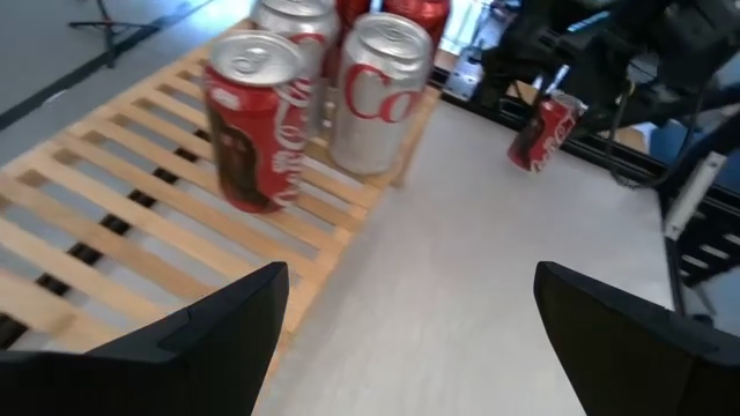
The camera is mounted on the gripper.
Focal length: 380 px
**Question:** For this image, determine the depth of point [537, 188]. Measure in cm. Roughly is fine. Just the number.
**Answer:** 63

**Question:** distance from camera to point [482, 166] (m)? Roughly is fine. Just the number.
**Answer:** 0.63

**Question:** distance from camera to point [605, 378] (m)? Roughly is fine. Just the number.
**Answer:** 0.08

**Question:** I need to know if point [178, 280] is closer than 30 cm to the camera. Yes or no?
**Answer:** Yes

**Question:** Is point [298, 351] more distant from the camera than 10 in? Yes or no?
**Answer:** Yes

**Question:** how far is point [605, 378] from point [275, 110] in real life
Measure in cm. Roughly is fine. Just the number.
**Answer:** 20

